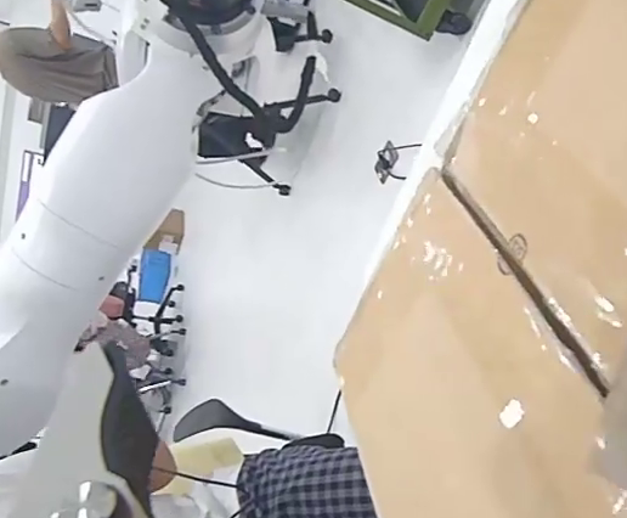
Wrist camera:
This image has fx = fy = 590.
Prompt: How far off is pixel column 346, row 33 from pixel column 384, row 174? (Unit: feet)
Response: 2.9

Prompt: What depth would a depth sensor at the camera report for pixel column 346, row 33? (Unit: feet)
Response: 8.5

Prompt: Depth-wise, how much farther is pixel column 252, row 337 than pixel column 527, row 152? (Unit: feet)
Response: 9.2

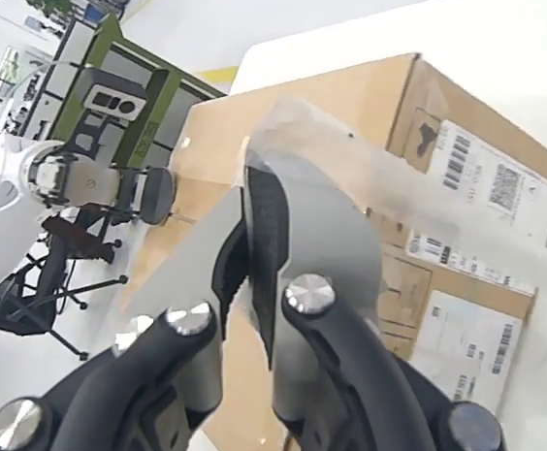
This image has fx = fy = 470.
Prompt: How far off is pixel column 291, row 407 from pixel column 88, row 310? (Unit: feet)
Response: 10.9

Prompt: What depth would a depth sensor at the camera report for pixel column 208, row 277? (Unit: feet)
Response: 0.3

Prompt: Depth-wise, how much farther is pixel column 88, row 310 than pixel column 337, row 440? (Unit: feet)
Response: 9.9

